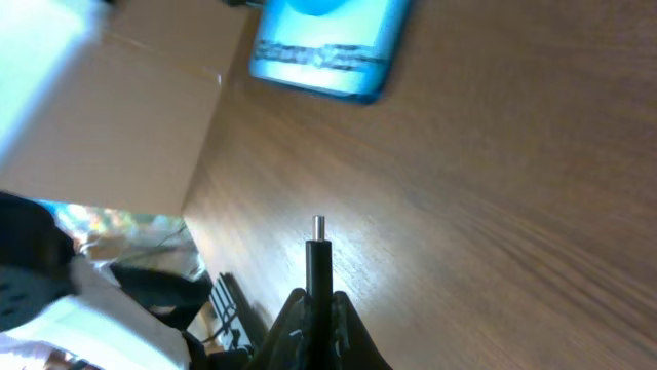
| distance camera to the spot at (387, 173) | 405 millimetres |
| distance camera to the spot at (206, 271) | 731 millimetres |
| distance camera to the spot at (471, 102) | 339 millimetres |
